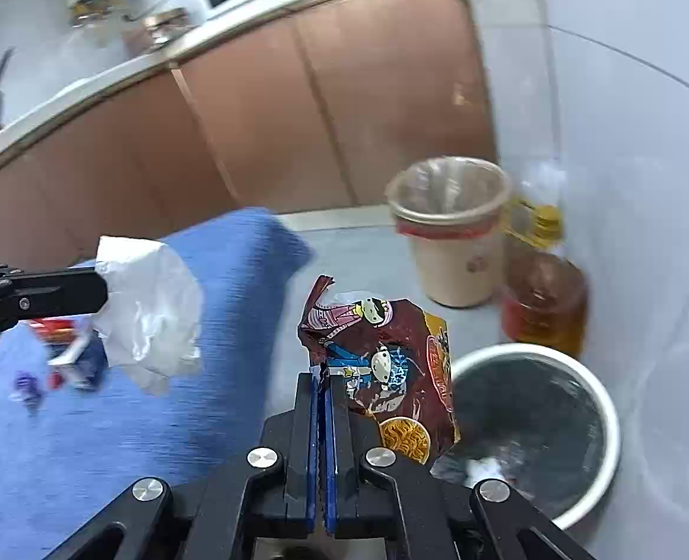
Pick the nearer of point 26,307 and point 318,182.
Point 26,307

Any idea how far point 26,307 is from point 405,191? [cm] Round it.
Roughly 79 centimeters

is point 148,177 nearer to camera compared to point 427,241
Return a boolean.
False

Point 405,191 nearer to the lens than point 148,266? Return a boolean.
False

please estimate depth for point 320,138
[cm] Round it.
Roughly 105 centimeters

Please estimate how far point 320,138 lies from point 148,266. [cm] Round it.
Roughly 98 centimeters

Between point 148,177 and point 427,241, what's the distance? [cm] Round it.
Roughly 80 centimeters

